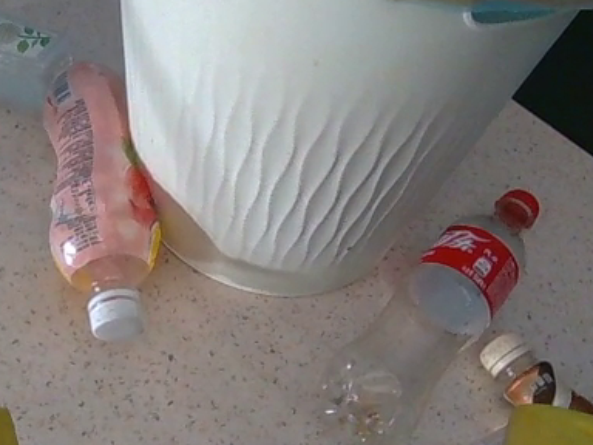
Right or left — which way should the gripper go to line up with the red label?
right

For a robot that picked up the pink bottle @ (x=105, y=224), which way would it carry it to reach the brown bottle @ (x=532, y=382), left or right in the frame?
right

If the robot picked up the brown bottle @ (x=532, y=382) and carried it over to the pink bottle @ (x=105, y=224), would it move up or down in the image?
up

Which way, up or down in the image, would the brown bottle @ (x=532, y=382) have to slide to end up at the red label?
up

